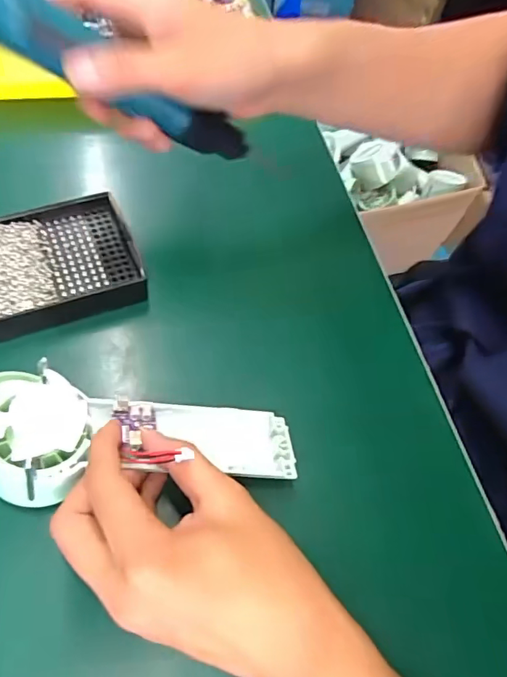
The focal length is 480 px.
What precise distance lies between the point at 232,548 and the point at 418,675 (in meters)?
0.131

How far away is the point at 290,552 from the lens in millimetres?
215

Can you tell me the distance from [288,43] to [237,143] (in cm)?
6.6

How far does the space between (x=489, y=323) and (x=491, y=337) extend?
0.012m

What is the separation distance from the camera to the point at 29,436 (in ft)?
0.762

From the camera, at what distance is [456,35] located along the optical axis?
1.154ft

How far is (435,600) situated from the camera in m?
0.284

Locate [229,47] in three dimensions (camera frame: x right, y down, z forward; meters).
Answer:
(-0.018, -0.161, 0.280)

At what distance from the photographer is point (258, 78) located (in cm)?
29.4

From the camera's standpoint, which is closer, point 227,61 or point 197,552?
point 197,552

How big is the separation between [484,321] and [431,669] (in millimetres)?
242

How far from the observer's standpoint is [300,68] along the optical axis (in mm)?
301

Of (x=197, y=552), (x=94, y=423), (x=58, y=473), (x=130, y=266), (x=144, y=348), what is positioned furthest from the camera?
(x=144, y=348)

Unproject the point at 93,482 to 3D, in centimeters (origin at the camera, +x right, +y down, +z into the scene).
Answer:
(-7.3, 6.5, 20.1)

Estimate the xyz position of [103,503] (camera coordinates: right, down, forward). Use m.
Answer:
(-0.066, 0.072, 0.194)

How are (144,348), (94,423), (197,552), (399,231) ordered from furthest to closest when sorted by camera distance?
1. (399,231)
2. (144,348)
3. (94,423)
4. (197,552)

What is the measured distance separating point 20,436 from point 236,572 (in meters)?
0.128

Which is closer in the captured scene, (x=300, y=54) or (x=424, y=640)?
(x=424, y=640)

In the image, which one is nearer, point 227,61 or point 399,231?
point 227,61

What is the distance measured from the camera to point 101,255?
33.2 centimetres

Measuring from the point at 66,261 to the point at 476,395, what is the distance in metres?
0.300

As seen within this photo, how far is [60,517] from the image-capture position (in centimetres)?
21.0

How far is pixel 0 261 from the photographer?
0.303 metres
